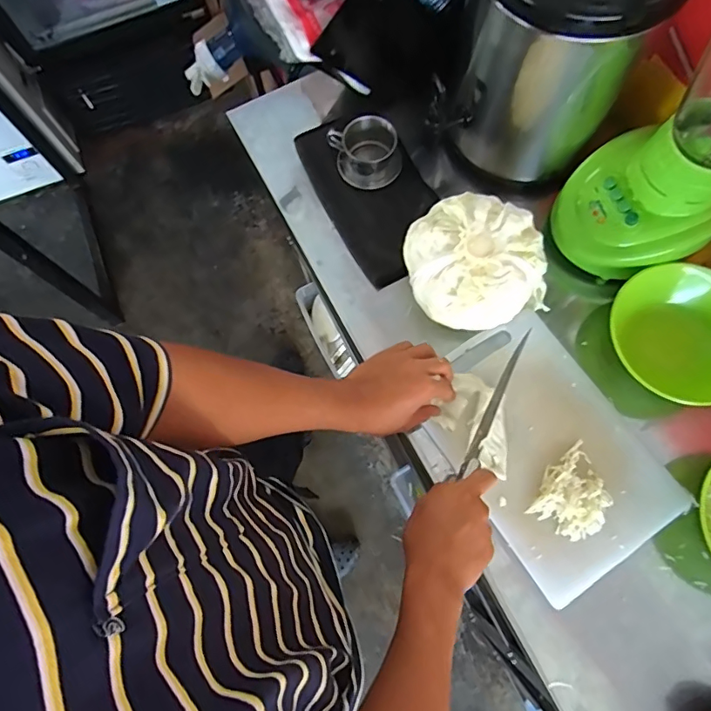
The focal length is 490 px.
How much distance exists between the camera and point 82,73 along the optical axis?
1.425 meters

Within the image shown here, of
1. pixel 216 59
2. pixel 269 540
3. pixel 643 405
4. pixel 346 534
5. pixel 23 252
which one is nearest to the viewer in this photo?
pixel 269 540

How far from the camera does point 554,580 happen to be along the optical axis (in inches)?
21.80

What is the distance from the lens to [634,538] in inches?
22.21

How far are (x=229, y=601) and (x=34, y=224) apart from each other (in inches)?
66.47

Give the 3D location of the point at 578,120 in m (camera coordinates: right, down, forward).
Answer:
(0.275, -0.289, 0.606)

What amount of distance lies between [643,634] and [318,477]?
3.048ft

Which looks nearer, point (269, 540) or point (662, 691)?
point (269, 540)

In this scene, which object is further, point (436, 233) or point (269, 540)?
point (436, 233)

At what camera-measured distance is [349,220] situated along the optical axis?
2.287 feet

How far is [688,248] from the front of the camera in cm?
59.6

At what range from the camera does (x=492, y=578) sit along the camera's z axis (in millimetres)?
565

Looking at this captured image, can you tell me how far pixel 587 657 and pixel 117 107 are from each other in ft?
5.906

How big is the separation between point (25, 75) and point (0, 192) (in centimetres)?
36.5

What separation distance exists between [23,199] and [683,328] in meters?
1.806

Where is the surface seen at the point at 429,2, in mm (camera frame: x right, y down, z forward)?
(94, -444, 619)

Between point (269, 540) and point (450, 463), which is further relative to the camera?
point (450, 463)

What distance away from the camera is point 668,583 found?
0.554 meters

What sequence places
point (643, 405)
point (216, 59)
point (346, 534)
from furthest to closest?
point (346, 534)
point (216, 59)
point (643, 405)

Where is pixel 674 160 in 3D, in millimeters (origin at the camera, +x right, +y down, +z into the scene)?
(351, -214, 542)

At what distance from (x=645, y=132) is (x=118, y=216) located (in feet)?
4.782

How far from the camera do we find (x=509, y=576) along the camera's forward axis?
0.561 m

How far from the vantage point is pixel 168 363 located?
0.363 m
